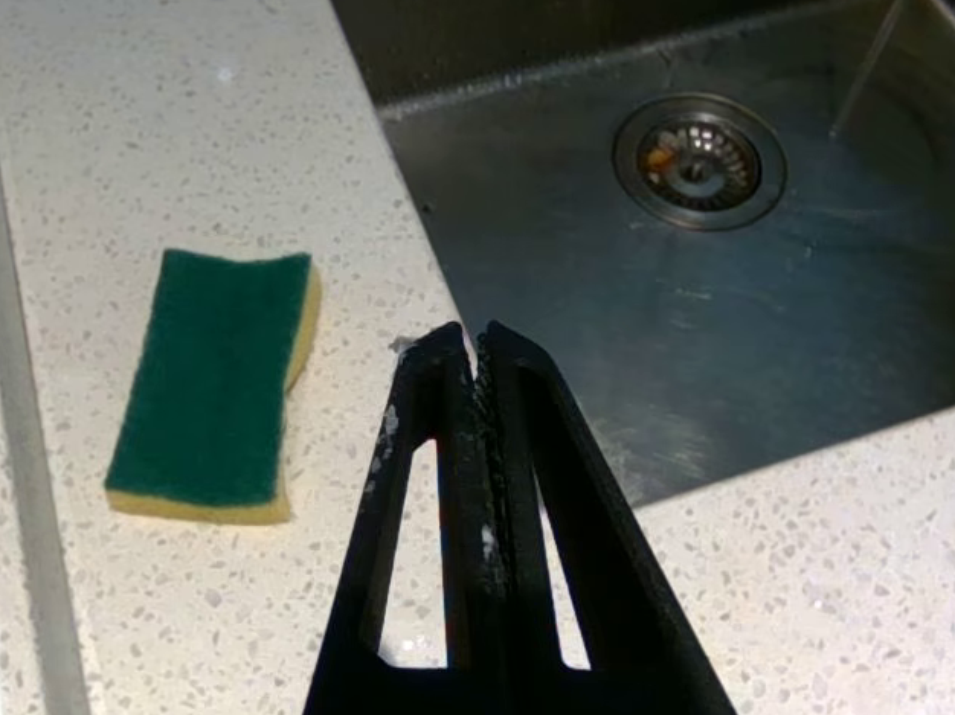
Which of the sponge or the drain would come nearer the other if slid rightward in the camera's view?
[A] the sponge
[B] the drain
[A] the sponge
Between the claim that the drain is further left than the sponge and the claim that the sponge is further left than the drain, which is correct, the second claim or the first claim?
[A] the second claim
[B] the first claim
[A] the second claim
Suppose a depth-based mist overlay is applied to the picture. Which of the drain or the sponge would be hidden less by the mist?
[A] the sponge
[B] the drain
[A] the sponge
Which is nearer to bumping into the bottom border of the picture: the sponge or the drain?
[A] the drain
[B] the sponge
[B] the sponge
